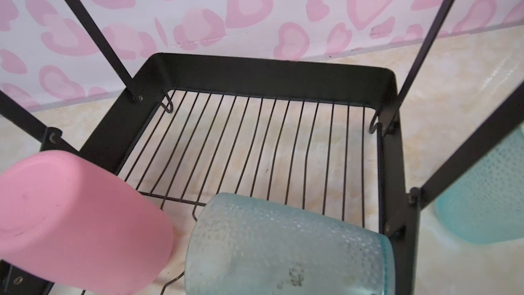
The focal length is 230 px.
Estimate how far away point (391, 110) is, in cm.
22.5
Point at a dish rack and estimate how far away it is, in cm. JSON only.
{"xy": [256, 71], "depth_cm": 27.6}
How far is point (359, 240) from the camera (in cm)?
13.3
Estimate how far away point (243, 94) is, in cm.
30.4
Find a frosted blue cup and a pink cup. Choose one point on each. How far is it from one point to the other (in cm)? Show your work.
Frosted blue cup: at (285, 264), depth ≈ 13.1 cm
Pink cup: at (75, 224), depth ≈ 12.9 cm
Difference across the image ≈ 11.8 cm
Depth difference = 13.1 − 12.9 = 0.2 cm
Distance = √(difference across the image² + depth difference²) = √(11.8² + 0.2²) = 11.8 cm
